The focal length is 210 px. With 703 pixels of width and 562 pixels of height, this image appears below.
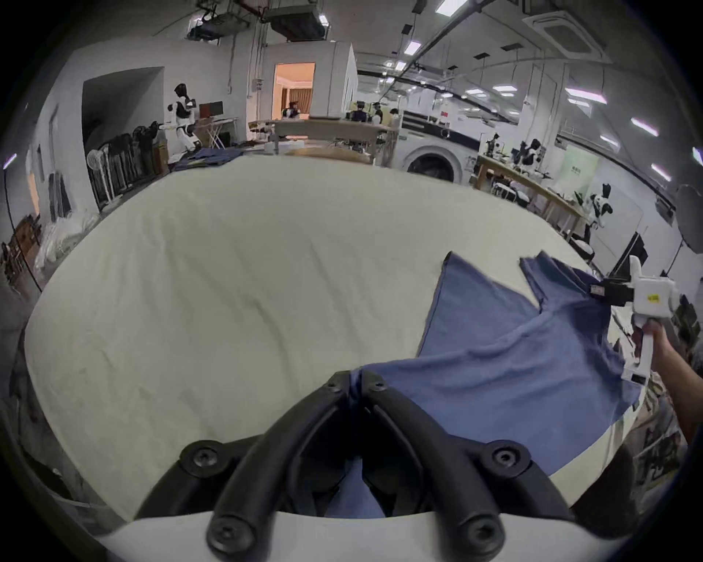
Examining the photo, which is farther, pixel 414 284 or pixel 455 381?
pixel 414 284

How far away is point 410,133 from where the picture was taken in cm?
106.1

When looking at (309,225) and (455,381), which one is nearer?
(455,381)

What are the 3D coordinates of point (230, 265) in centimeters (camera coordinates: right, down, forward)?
(-17.0, -2.3, 25.9)

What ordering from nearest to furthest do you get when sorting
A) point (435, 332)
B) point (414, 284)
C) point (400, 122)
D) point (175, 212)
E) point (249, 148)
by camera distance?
point (435, 332) < point (414, 284) < point (175, 212) < point (400, 122) < point (249, 148)

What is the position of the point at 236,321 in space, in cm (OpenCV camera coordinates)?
(-12.5, 4.3, 20.2)

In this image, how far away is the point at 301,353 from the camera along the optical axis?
0.190m

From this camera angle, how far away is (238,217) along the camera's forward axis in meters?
0.352

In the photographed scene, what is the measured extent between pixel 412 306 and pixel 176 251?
372mm

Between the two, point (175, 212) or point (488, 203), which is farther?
point (488, 203)

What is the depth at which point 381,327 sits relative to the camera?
22.5 centimetres

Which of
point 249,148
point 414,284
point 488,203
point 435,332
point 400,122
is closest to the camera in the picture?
point 435,332

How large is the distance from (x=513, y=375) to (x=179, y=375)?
0.340 m

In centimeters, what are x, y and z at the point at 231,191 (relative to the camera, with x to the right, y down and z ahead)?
(-30.7, -23.1, 44.3)

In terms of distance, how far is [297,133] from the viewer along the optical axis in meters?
1.175

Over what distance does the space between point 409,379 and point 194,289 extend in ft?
0.875

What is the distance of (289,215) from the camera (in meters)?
0.376

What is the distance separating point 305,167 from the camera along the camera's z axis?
0.673 m

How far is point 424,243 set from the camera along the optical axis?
37.2 cm

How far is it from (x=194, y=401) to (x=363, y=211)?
43.0cm

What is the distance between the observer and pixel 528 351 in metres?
0.183

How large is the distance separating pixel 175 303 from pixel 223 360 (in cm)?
11.1

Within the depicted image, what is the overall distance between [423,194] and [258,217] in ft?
1.706
